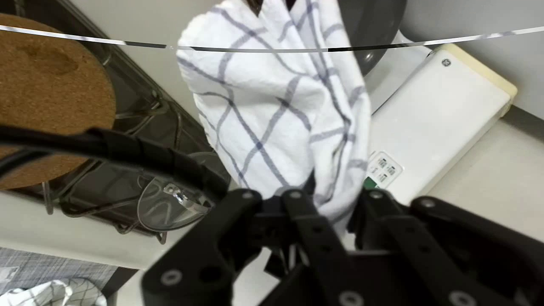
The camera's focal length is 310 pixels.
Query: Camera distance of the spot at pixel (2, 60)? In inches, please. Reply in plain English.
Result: The spot at pixel (2, 60) lies at roughly 11in from the camera.
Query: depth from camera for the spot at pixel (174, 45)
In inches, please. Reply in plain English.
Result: The spot at pixel (174, 45) has a depth from the camera of 16in.
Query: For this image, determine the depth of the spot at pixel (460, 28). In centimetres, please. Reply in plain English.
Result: The camera sees the spot at pixel (460, 28) at a depth of 56cm.
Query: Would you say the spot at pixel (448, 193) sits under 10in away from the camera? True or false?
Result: false
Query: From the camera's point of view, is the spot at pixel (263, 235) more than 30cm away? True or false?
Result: false
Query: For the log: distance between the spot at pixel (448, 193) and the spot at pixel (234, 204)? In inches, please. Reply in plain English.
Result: In the real scene, the spot at pixel (448, 193) and the spot at pixel (234, 204) are separated by 23in, point to point.
